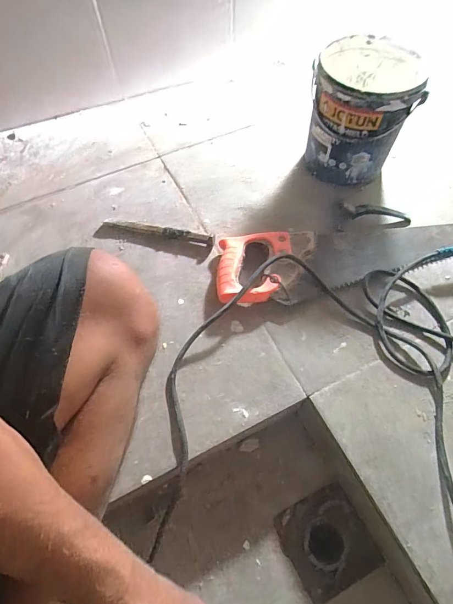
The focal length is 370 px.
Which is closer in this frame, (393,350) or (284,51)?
(393,350)

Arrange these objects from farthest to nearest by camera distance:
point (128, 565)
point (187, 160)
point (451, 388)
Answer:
point (187, 160) > point (451, 388) > point (128, 565)

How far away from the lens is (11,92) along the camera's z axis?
1.072 m

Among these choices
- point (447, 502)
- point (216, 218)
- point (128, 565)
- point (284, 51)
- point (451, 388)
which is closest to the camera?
point (128, 565)

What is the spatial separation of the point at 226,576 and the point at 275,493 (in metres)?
0.112

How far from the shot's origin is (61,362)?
315 millimetres

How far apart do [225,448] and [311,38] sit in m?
0.901

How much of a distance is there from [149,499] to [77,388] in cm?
25.1

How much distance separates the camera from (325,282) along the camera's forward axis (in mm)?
548

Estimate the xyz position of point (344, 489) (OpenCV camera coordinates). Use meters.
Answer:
(0.161, 0.255, 0.510)

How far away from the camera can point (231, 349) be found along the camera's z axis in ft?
1.662

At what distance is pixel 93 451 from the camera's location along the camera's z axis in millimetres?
334

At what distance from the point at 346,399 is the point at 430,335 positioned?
154 millimetres

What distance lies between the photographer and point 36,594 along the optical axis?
14.14 inches

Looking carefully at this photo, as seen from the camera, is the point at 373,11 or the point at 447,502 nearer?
the point at 447,502

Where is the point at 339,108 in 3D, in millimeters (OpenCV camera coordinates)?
(164, -282, 546)

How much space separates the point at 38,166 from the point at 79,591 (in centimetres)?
67.2

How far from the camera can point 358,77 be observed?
641 mm

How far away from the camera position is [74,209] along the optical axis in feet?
2.085

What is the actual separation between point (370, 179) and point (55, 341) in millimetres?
569

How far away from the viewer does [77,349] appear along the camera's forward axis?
0.326 meters

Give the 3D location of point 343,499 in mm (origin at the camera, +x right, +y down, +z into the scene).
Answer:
(158, 266, 506)

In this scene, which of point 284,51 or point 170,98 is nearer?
point 170,98
